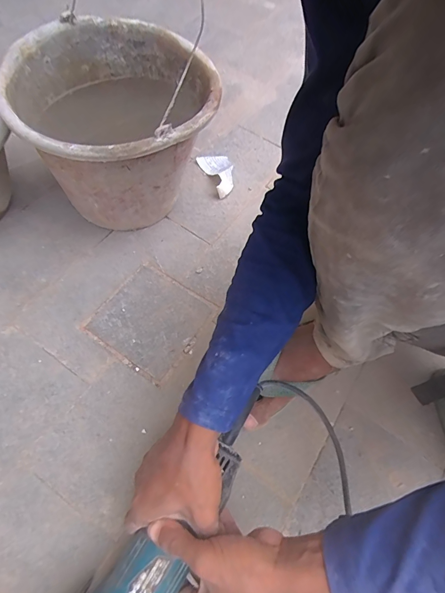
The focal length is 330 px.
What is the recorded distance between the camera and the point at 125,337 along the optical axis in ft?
1.547

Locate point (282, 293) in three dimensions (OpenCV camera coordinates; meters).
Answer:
(0.051, -0.001, 0.298)

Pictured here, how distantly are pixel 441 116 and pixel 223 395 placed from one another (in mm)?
229

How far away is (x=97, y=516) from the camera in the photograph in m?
0.351

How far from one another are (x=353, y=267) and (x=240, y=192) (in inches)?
19.77

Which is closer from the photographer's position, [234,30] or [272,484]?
[272,484]

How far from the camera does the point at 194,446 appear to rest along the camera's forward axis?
26.6 centimetres

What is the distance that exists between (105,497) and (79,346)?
200mm

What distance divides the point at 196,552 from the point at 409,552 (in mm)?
153

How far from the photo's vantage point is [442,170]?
11.4cm

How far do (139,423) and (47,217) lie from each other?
387mm

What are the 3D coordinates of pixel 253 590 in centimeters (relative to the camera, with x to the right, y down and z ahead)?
(2.2, 21.7, 22.9)

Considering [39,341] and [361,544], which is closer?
[361,544]

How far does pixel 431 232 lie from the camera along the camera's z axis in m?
0.129

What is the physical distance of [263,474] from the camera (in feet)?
1.342

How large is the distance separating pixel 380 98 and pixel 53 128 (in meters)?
0.538

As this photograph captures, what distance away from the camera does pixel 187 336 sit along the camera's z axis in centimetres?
48.8

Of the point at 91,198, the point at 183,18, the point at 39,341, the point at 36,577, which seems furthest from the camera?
the point at 183,18

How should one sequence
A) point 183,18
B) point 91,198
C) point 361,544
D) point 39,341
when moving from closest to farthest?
1. point 361,544
2. point 39,341
3. point 91,198
4. point 183,18

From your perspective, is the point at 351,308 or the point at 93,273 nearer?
the point at 351,308

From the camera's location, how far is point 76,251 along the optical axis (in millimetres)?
529

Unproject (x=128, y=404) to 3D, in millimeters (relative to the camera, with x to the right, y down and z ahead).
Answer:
(-128, 147, 423)

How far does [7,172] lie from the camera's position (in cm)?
57.3
